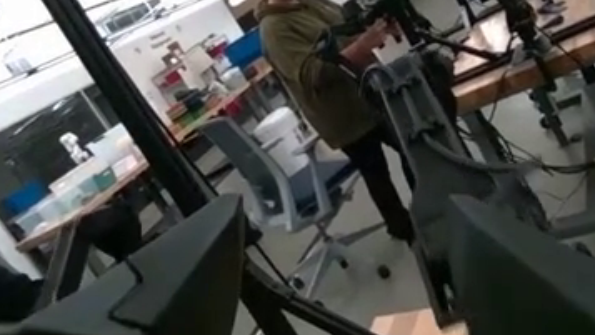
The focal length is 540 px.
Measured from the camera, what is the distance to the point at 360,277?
291.4 cm

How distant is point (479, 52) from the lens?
1.927 m

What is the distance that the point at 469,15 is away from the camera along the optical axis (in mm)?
2655

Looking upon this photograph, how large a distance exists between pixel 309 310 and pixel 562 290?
715 millimetres

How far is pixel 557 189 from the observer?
7.307 ft

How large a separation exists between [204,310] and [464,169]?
0.329 meters

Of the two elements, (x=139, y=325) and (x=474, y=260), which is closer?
(x=139, y=325)

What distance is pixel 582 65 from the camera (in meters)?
1.606

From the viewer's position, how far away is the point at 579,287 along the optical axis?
0.228ft

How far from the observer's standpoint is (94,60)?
0.705 meters

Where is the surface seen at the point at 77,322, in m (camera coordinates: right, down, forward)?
(-0.024, 0.017, 0.060)

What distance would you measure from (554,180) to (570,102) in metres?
0.949

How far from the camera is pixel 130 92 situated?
72.5 centimetres

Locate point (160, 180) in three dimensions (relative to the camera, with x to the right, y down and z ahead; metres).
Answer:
(-0.190, 0.017, 0.758)

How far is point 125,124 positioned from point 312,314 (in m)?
0.363

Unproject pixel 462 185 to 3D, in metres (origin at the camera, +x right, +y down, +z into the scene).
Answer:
(0.112, 0.012, 0.371)

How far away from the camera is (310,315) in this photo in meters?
0.761

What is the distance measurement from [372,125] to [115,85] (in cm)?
156.1

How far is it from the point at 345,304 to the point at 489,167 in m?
2.504
